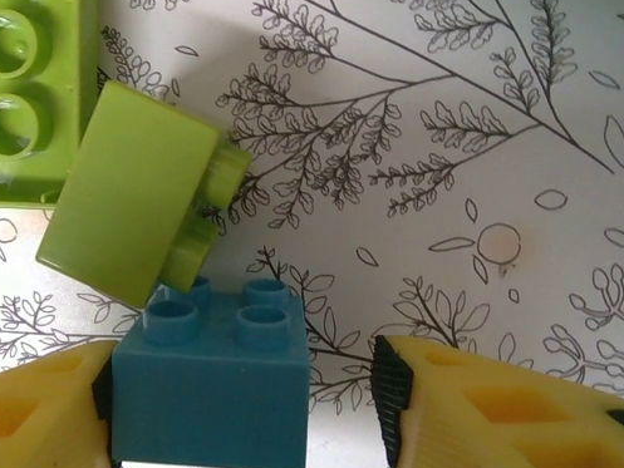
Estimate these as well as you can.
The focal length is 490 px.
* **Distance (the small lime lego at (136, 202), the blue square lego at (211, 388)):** 32 mm
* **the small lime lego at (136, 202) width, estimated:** 26 mm
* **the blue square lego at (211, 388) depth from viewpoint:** 78 mm
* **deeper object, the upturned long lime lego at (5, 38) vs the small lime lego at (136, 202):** the upturned long lime lego
